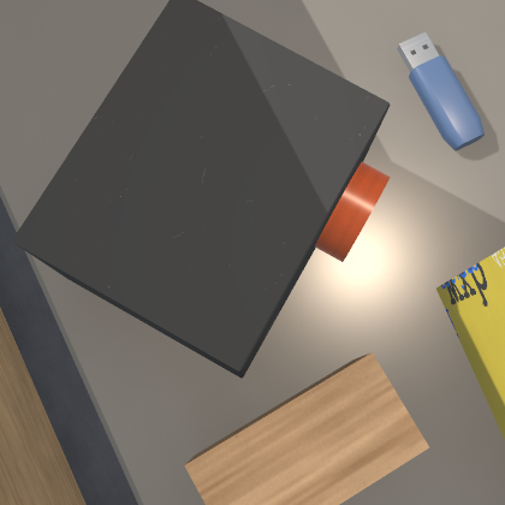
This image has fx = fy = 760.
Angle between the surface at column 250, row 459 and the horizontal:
0 degrees
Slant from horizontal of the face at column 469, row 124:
7 degrees
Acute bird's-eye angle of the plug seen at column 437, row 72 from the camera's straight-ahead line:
27 degrees
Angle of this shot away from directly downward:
11 degrees
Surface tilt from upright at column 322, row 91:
90 degrees
